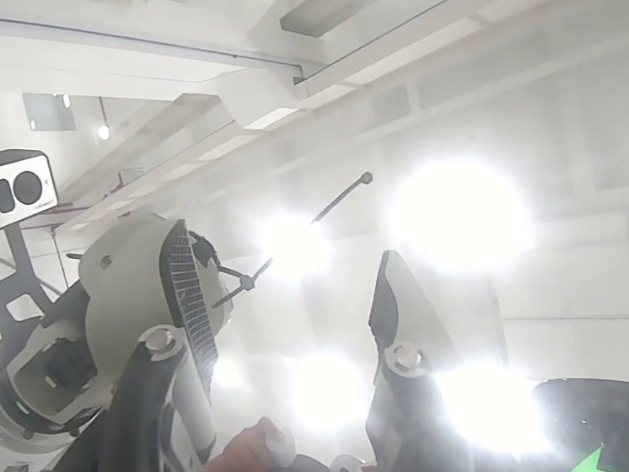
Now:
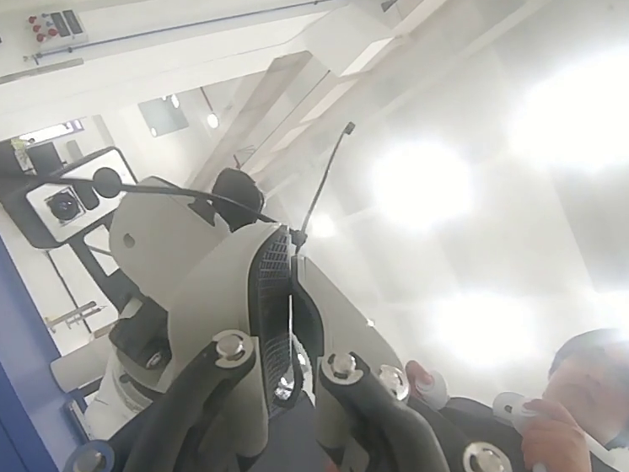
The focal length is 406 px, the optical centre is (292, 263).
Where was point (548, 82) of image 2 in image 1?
[416, 183]
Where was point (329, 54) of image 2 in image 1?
[237, 105]
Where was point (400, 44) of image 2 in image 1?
[303, 116]
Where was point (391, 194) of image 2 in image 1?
[269, 248]
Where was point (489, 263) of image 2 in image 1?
[345, 329]
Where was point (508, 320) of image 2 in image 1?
[353, 384]
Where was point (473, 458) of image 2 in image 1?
on the gripper
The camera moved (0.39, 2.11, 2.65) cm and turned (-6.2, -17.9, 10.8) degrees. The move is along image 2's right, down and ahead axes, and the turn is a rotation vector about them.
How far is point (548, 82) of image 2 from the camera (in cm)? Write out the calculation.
In image 1: (416, 183)
Lens distortion: too large to triangulate
Depth by eye: about 442.5 cm
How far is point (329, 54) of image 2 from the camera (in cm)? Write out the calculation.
In image 1: (237, 105)
Lens distortion: small
Corrected for the turn = (237, 105) rotated by (6.2, 17.9, -10.8) degrees = (330, 55)
Shift in x = 330 - 329 = 1 px, too small to triangulate
Depth by eye: about 515.2 cm
